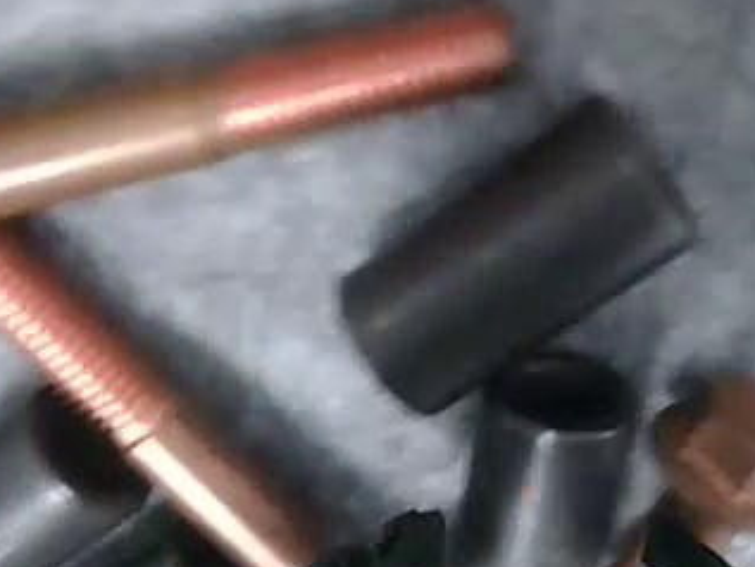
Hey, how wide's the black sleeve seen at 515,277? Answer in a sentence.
The span of the black sleeve seen at 515,277 from edge to edge is 1.7 centimetres.
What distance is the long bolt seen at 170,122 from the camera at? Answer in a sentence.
In camera coordinates, the long bolt seen at 170,122 has a depth of 10.5 centimetres.
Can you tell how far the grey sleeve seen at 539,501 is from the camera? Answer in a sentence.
The grey sleeve seen at 539,501 appears at a camera distance of 11.9 centimetres.
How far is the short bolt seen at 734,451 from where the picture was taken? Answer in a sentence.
The short bolt seen at 734,451 sits 11.8 centimetres from the camera.
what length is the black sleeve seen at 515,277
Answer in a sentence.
At its longest, the black sleeve seen at 515,277 measures roughly 3.5 centimetres.
